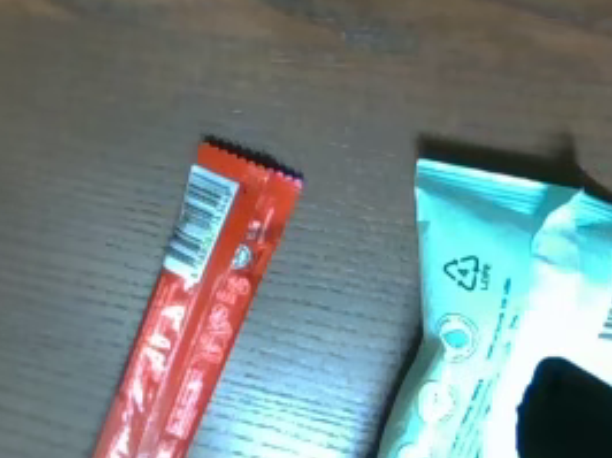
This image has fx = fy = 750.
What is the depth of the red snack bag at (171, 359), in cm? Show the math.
Physical size ~ 2.8 cm
Edges: (134, 344), (217, 378)
Apparent size = sqrt((217 - 134)**2 + (378 - 344)**2) = 90 px
Depth = focal length * physical size / apparent size = 750 * 2.8 / 90 = 23.3 cm
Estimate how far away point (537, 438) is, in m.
0.091
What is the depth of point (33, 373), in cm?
25.2
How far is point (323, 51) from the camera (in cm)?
22.4
